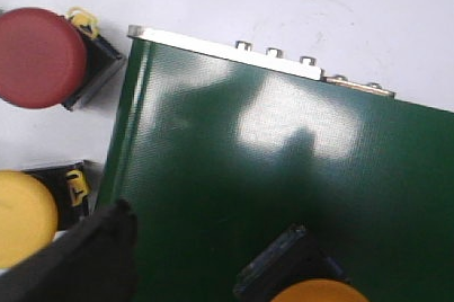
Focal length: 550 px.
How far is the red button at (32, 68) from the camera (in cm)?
20.6
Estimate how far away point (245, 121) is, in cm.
22.5
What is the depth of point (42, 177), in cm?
24.0
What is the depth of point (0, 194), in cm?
20.9
